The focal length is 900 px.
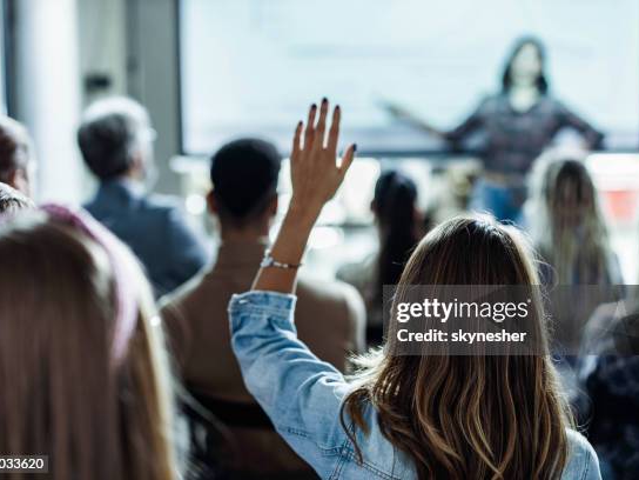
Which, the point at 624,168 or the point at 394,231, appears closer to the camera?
the point at 394,231

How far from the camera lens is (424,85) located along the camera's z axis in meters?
4.51

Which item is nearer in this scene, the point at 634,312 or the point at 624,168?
the point at 634,312

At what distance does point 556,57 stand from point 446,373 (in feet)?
11.9

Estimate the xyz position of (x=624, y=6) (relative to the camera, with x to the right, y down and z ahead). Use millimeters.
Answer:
(1503, -1150, 4424)

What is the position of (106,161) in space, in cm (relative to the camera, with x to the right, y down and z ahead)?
(-64, -23, 270)

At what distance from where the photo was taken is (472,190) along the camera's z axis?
462 cm

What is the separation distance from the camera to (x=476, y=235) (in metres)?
1.09

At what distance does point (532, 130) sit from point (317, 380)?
133 inches

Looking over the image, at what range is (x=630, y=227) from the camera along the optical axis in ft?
23.1

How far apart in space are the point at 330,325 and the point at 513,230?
79cm

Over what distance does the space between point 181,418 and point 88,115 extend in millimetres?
1711

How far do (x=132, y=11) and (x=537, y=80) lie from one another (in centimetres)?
220

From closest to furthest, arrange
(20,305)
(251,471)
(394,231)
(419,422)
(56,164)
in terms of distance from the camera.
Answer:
1. (20,305)
2. (419,422)
3. (251,471)
4. (394,231)
5. (56,164)

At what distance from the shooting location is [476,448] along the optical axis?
105cm

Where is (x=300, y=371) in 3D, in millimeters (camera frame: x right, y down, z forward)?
(-25, 167, 1144)

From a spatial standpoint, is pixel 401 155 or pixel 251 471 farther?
pixel 401 155

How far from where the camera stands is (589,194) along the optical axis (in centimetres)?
256

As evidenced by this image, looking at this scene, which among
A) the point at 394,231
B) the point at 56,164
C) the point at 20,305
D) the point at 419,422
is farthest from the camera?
the point at 56,164

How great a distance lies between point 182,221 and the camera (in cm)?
256

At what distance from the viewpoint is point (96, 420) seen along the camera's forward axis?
30.3 inches

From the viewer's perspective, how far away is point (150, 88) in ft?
15.9

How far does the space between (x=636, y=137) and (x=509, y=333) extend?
3.64 m
